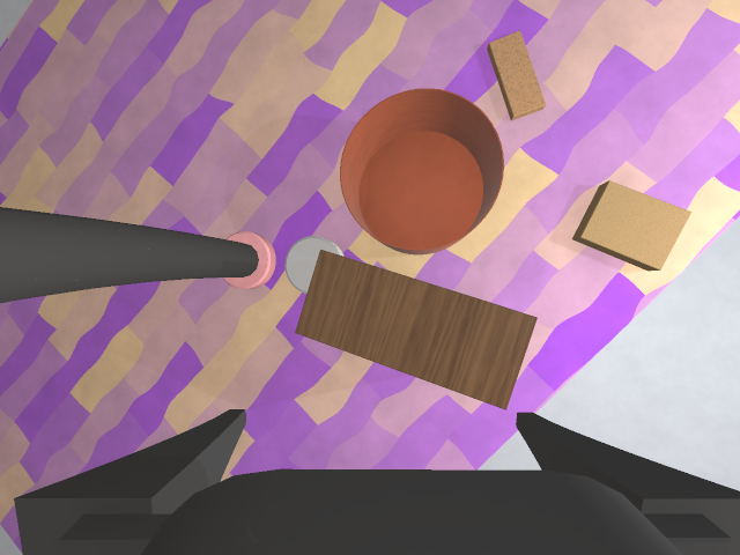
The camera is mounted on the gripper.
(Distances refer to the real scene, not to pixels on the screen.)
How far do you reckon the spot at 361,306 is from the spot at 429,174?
25 cm

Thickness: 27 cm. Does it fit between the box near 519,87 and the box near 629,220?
no

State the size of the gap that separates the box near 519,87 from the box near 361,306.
25 cm

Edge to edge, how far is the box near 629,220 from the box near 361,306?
13 cm

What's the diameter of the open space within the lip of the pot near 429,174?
18 cm

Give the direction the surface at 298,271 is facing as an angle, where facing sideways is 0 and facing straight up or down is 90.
90°

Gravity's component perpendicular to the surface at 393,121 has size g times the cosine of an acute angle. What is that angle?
88°

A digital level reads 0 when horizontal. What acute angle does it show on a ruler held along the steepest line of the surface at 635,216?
0°

